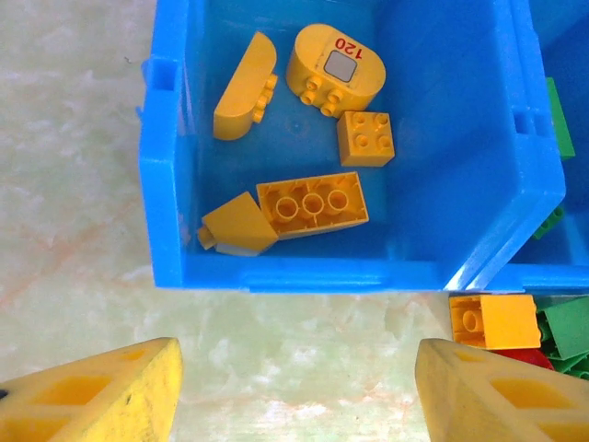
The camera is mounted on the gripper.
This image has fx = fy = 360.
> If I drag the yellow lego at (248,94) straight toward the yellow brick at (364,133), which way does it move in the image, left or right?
right
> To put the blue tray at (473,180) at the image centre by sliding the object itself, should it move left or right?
left
